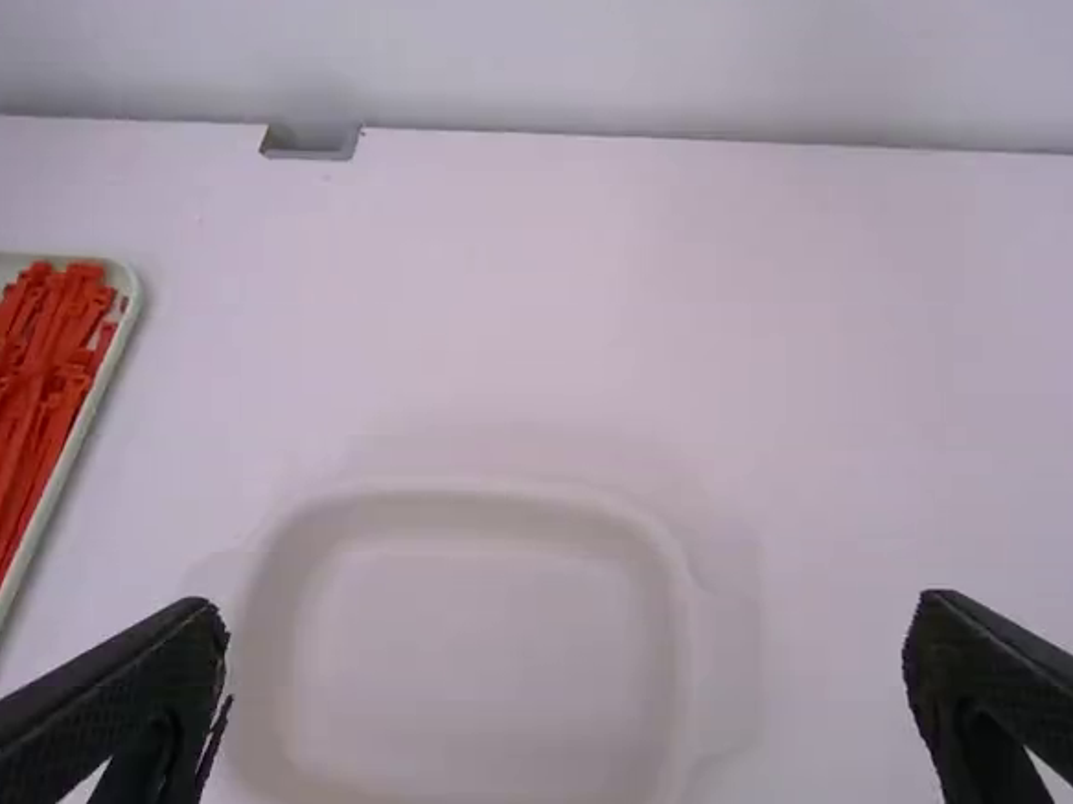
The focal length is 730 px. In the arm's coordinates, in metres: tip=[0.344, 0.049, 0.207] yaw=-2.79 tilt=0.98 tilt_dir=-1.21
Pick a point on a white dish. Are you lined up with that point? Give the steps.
White dish: pixel (488, 506)
Spot straight below the gripper: (583, 743)
Offset right in the picture ≈ -0.040 m
Offset up in the picture ≈ 0.096 m
Picture right, in the arm's axes = (cos(yaw), sin(yaw)) = (cos(-2.79), sin(-2.79)) = (-0.939, -0.344)
Picture up, in the arm's axes = (-sin(yaw), cos(yaw)) = (0.344, -0.939)
Move = offset right · picture right + offset up · picture up = -0.040 · (-0.939, -0.344) + 0.096 · (0.344, -0.939) = (0.071, -0.076) m
Target = tip + move = (0.344, 0.049) + (0.071, -0.076) = (0.415, -0.027) m
Distance to move = √(0.071² + (-0.076)²) = 0.104 m
Lined up (within 0.02 m)? 0.104 ≥ 0.02, so no
